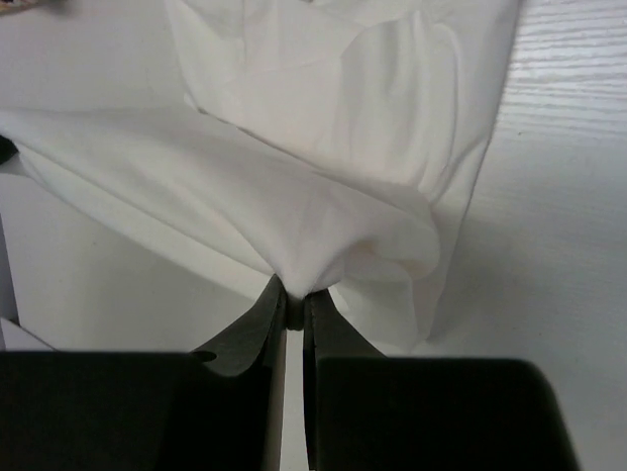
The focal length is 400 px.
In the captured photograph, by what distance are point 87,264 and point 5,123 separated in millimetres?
340

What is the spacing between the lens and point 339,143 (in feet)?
0.94

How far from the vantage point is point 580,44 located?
20.2 cm

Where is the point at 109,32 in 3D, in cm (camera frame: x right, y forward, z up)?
(-20.1, 38.9, 19.9)

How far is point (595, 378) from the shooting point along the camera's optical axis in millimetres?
230

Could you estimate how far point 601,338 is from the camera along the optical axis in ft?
0.73

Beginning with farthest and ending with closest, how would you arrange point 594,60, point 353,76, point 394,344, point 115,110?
point 115,110
point 394,344
point 353,76
point 594,60

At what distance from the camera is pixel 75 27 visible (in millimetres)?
414

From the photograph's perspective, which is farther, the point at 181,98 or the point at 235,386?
the point at 181,98

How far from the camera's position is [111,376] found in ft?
0.11

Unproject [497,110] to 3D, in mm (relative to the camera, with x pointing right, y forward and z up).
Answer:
(107, 228, 73)

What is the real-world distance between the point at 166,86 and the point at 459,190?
27.7 cm

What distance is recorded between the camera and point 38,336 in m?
0.63

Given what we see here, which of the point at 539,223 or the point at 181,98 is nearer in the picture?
the point at 539,223

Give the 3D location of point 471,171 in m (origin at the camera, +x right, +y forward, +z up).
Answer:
(0.097, 0.243, 0.039)

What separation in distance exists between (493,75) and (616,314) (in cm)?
15.2

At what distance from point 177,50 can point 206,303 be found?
0.778ft

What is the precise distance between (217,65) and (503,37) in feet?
0.71

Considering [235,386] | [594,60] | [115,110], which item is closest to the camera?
[235,386]

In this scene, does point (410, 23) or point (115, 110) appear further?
point (115, 110)

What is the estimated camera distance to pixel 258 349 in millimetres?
79

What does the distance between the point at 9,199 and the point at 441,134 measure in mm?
622

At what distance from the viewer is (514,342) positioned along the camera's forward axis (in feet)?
0.82
